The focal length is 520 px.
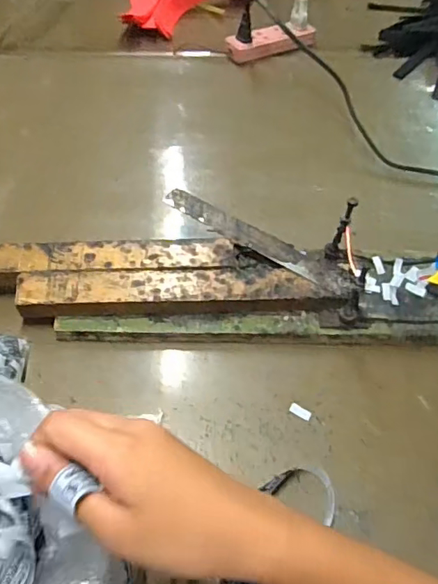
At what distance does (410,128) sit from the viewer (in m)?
0.724

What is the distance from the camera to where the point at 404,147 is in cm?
69.9

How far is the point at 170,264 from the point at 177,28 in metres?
0.538

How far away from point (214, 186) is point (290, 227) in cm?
10.6

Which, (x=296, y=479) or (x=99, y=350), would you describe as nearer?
(x=296, y=479)

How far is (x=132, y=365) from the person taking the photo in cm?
49.5

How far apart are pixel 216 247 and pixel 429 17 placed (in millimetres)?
597

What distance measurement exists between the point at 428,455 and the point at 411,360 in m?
0.094

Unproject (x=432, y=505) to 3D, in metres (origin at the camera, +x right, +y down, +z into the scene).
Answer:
(0.179, 0.180, 0.426)

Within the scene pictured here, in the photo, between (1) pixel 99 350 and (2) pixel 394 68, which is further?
(2) pixel 394 68

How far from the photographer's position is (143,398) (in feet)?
1.559

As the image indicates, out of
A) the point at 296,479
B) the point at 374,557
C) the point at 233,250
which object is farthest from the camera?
the point at 233,250

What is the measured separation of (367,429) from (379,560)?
0.681ft

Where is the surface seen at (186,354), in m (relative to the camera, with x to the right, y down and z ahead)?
(-0.032, 0.062, 0.498)

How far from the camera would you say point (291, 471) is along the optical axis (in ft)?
1.430

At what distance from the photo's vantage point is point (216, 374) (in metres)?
0.488

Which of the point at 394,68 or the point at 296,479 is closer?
the point at 296,479

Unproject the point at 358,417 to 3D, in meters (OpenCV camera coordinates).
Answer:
(0.128, 0.116, 0.470)

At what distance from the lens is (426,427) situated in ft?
1.535

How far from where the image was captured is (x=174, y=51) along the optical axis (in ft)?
2.699

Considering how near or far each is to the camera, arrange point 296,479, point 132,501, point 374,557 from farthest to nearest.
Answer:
point 296,479
point 374,557
point 132,501

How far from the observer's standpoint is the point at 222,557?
8.83 inches

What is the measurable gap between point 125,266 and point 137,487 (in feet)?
1.009
